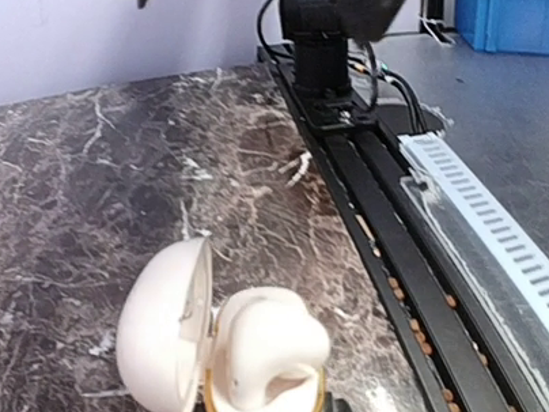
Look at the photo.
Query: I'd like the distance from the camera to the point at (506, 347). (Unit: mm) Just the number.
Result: 239
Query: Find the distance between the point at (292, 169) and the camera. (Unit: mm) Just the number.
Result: 405
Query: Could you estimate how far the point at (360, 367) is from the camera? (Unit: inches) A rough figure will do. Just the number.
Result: 10
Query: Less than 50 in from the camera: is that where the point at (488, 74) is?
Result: yes
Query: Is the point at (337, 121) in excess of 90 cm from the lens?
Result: no
